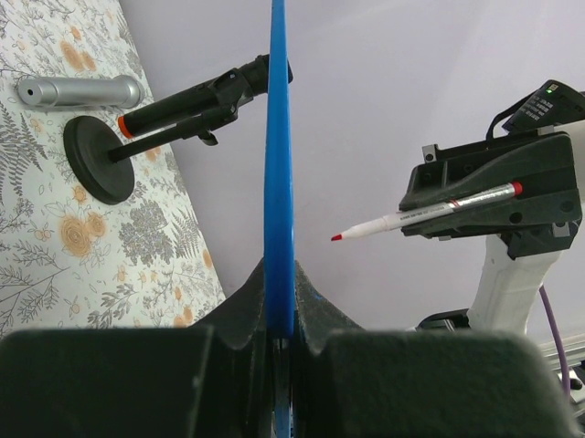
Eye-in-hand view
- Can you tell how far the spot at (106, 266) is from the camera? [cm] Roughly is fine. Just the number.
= 41
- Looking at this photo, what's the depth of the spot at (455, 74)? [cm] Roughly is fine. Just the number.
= 72
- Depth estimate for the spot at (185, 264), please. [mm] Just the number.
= 619
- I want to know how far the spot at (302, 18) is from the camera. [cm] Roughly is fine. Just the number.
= 72
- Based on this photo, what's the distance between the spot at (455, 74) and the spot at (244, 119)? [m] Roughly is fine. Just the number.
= 0.44
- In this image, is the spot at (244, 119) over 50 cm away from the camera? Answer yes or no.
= yes
